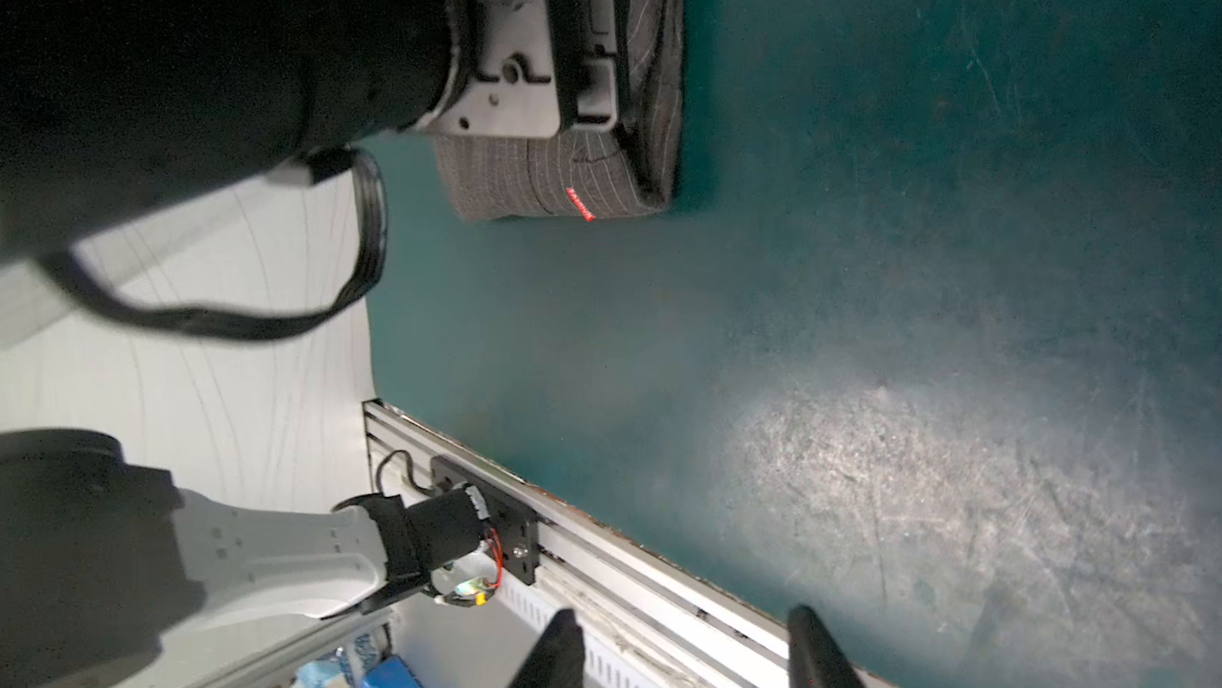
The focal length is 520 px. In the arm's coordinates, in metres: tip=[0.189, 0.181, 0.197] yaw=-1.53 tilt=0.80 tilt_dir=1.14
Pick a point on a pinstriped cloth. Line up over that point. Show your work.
Pinstriped cloth: pixel (594, 176)
Where the gripper would land: (944, 417)
Offset right in the image ≈ -0.199 m
Offset up in the image ≈ 0.116 m
Image right, in the arm's axes = (cos(yaw), sin(yaw)) = (cos(-1.53), sin(-1.53)) = (0.041, -0.999)
Image up, in the arm's axes = (-sin(yaw), cos(yaw)) = (0.999, 0.041)
Move = offset right · image right + offset up · image up = -0.199 · (0.041, -0.999) + 0.116 · (0.999, 0.041) = (0.108, 0.204) m
New position = tip + move = (0.189, 0.181) + (0.108, 0.204) = (0.297, 0.385) m
Distance to move = √(0.108² + 0.204²) = 0.231 m
Lined up to begin with (within 0.02 m)? 0.231 ≥ 0.02, so no
